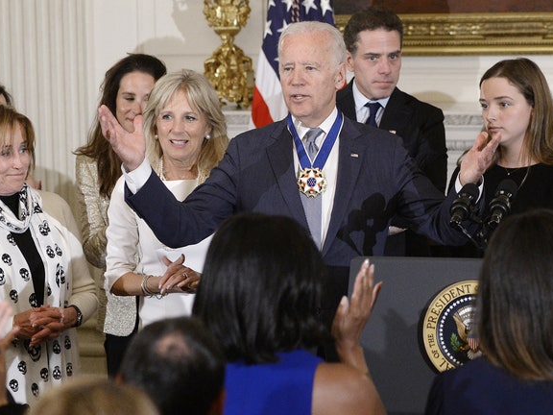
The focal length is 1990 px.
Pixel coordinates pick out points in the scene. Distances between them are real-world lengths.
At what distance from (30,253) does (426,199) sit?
65.6 inches

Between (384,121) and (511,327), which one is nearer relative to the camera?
(511,327)

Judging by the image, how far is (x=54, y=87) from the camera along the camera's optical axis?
42.3 feet

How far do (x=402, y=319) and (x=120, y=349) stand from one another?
2.93 meters

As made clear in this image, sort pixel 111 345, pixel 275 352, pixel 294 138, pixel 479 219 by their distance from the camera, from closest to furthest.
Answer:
pixel 275 352 < pixel 479 219 < pixel 294 138 < pixel 111 345

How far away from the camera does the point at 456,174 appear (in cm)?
790

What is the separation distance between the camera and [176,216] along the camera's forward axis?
21.6 feet

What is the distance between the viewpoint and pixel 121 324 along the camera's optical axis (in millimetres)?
8425

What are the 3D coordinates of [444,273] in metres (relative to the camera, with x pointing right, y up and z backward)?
(0.48, -0.19, -5.67)

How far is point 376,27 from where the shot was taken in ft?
31.0

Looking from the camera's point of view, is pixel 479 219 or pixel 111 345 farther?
pixel 111 345

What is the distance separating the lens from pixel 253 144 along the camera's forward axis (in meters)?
7.22

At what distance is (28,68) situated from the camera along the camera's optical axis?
12.9m

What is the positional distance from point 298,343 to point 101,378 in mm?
1354

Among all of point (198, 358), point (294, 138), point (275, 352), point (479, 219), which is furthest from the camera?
point (294, 138)

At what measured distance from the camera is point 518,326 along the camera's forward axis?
4.27 m

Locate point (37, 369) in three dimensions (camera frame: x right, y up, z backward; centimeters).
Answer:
(-92, -62, -766)

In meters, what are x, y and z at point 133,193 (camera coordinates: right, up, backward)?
(-0.46, 0.04, -6.38)

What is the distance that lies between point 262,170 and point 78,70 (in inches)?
236

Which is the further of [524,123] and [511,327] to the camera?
[524,123]

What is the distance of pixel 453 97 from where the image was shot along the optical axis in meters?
12.4

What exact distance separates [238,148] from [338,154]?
1.30ft

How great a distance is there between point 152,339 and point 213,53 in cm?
877
